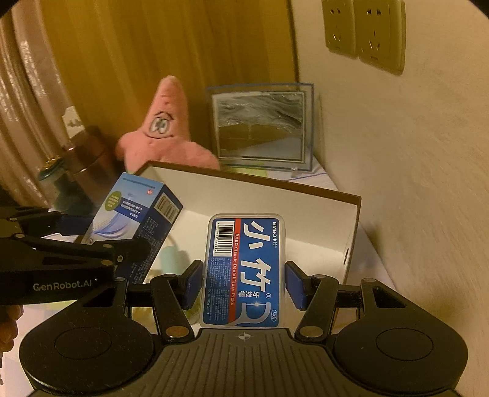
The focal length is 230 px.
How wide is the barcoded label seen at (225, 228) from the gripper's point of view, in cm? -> 1.1
